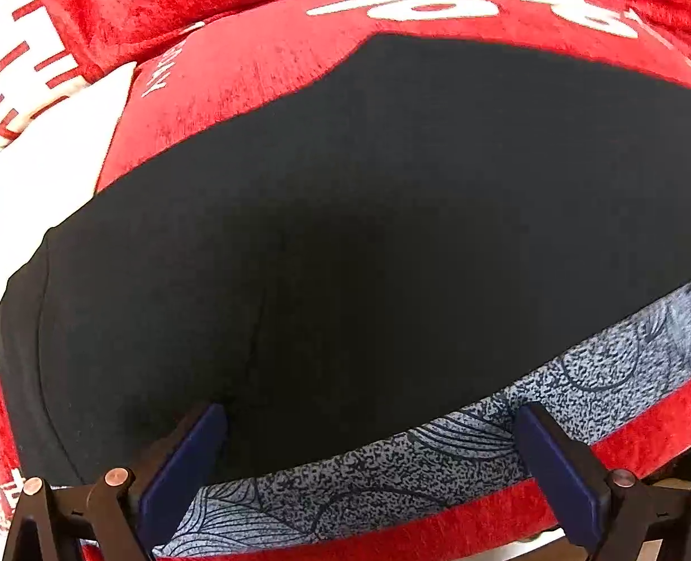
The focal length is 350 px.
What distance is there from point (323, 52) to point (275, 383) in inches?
8.74

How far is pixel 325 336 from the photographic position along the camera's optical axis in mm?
124

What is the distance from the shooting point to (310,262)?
0.133 m

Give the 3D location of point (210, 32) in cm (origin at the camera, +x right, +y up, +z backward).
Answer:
(-15.7, 28.2, -29.8)

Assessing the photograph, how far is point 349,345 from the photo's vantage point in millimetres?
122

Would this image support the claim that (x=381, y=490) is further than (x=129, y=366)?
No

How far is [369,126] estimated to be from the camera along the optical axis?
0.492 feet

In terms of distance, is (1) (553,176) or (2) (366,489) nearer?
(2) (366,489)

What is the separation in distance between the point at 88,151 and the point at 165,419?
26.7cm

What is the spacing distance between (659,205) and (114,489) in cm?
24.2

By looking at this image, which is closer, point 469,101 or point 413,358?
point 413,358

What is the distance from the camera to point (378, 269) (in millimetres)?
129

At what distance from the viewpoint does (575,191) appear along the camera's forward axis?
0.420ft

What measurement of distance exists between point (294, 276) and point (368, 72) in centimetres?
11.7

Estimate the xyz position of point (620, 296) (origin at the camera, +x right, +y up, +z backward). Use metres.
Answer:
(0.115, -0.005, -0.112)

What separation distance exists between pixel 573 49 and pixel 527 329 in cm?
24.9

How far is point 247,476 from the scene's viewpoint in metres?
0.113

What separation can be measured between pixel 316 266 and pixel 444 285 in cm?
4.8

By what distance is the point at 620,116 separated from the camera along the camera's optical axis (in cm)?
13.8

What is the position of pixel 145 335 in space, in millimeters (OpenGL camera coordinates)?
(-90, -23, -136)

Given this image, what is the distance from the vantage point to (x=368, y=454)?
11.1 centimetres
